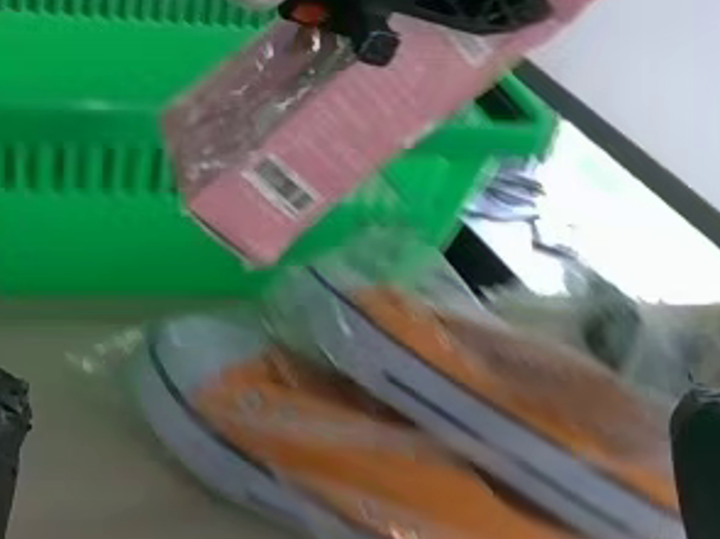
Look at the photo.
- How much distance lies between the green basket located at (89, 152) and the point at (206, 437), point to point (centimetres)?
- 15.2cm
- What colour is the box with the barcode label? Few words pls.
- Pink
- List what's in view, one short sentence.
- There's a green plastic basket, a pink box with a barcode, a pair of orange and white shoes in clear plastic, and parts of a black gripper.
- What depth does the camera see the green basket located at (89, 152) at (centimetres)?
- 45.8cm
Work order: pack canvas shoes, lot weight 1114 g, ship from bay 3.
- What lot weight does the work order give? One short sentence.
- The work order gives a lot weight of 1114 g.
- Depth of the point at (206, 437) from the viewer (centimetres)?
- 41.1cm
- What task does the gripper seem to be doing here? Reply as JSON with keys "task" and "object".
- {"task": "moving a packaged item at the basket", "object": "box with a barcode label"}
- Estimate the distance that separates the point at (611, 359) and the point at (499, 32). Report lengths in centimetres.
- 17.5cm
